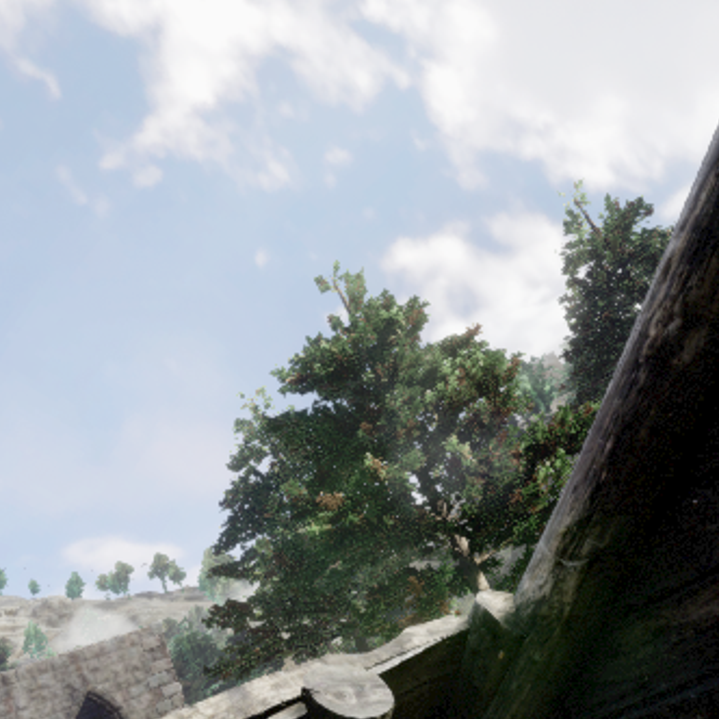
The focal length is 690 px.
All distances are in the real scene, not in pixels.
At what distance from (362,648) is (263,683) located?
54.6ft

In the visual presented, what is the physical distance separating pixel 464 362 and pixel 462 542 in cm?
266

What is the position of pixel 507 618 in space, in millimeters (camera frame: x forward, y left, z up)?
(2816, -623, -1066)

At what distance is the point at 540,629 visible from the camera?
2.70 m

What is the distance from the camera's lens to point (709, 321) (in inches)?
93.9

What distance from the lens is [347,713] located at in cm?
214

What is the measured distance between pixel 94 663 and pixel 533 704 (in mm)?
24684

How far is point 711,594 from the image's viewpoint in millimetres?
2425

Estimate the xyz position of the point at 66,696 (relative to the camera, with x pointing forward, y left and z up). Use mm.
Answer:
(22876, 9062, -10594)

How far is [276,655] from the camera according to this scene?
17670 mm

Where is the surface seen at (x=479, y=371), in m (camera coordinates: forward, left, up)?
(9.06, -1.63, -0.17)

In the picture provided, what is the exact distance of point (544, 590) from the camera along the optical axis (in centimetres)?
270

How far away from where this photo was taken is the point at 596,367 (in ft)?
56.1

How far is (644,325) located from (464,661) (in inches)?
61.4

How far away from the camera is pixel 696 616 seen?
8.07 feet

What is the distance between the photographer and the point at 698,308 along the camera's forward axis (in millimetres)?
2390
